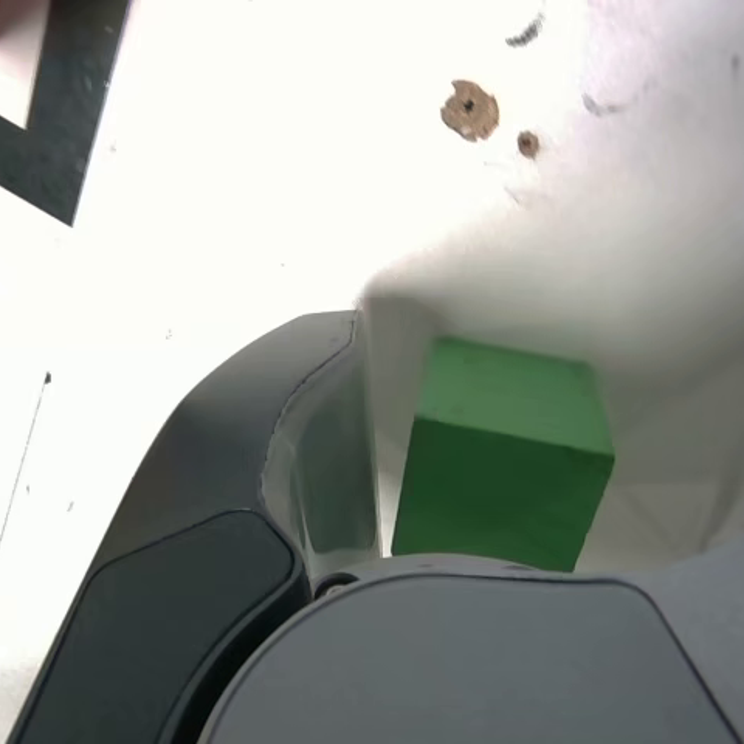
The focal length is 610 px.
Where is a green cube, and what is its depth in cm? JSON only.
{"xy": [504, 453], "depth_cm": 11.9}
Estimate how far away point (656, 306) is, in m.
0.14
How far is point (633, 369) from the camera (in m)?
0.15
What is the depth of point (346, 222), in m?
0.15
